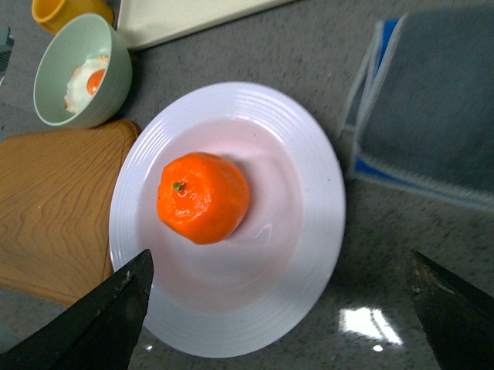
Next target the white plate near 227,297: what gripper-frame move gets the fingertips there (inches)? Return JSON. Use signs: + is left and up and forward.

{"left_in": 0.9, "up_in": -4.8, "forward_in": 3.4}

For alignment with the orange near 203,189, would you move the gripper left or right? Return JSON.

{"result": "left"}

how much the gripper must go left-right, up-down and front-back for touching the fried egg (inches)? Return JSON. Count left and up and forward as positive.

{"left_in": 8.2, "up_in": 0.0, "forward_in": 12.5}

